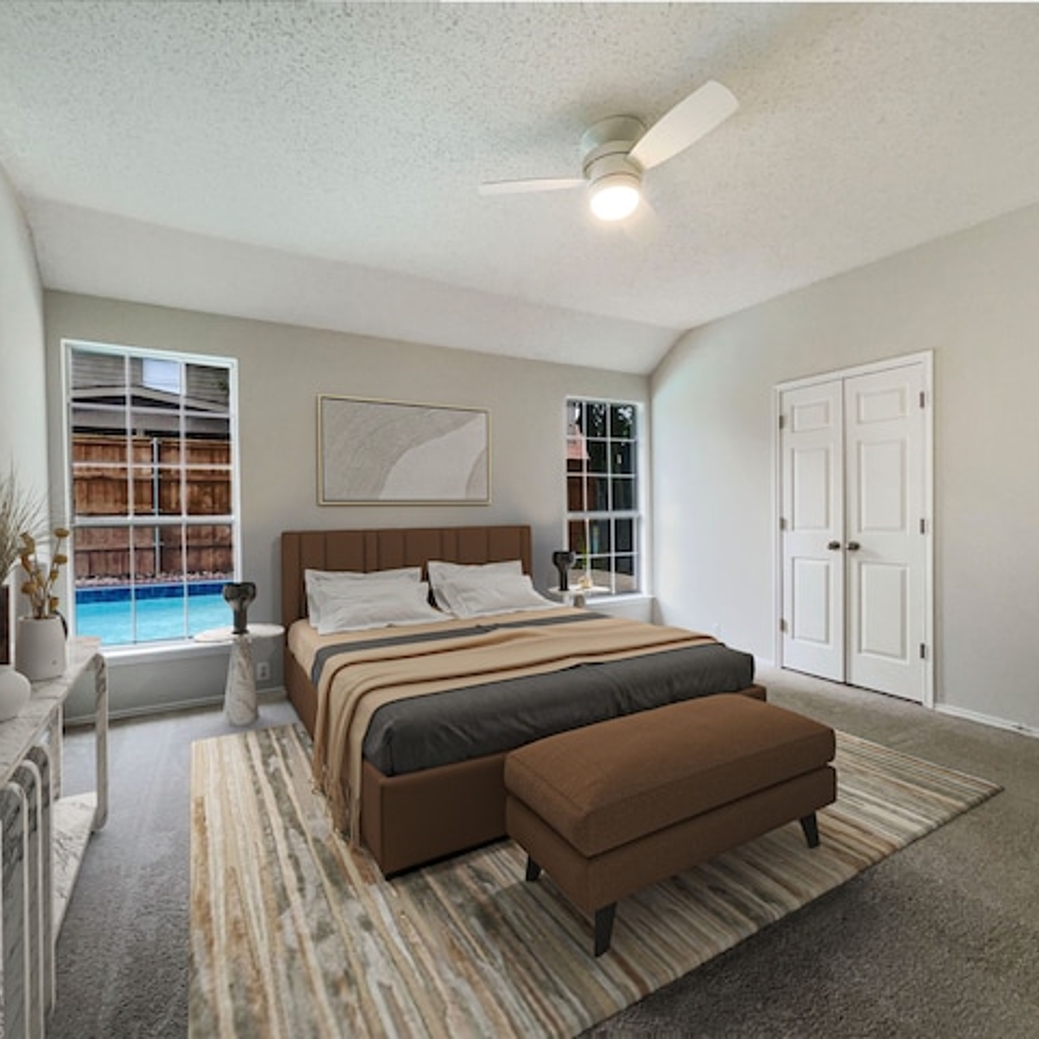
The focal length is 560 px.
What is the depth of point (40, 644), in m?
1.86
